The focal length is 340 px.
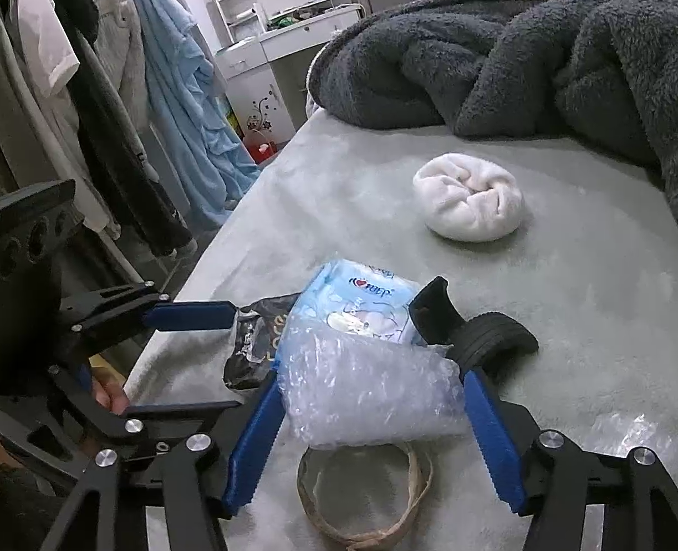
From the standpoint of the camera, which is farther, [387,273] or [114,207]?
[114,207]

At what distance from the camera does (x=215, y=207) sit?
121.1 cm

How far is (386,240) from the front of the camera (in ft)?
0.736

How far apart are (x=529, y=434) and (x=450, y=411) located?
0.037 meters

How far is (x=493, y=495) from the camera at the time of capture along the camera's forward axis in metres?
0.095

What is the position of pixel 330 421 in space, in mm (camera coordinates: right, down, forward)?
(-3, 44, 98)

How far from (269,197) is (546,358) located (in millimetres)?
299

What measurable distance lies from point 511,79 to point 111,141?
71.8 cm

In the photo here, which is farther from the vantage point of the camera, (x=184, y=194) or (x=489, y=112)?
(x=184, y=194)

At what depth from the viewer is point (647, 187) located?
17.9 cm

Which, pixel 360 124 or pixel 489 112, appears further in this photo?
pixel 360 124

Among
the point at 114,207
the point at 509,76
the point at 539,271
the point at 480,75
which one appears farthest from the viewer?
the point at 114,207

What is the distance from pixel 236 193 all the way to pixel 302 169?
3.398ft

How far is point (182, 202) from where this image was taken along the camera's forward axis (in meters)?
1.160

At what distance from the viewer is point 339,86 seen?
1.293 feet

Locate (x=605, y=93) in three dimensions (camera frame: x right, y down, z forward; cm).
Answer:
(19.7, -14.2, 17.1)

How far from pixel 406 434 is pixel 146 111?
1238 millimetres

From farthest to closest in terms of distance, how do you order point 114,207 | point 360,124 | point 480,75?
point 114,207
point 360,124
point 480,75

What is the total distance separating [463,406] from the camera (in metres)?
0.109

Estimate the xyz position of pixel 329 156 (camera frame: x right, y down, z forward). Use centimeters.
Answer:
(-1.3, -13.7, 37.5)

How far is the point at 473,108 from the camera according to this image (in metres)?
0.284

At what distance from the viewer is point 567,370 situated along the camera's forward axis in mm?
118

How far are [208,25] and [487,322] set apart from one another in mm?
2026
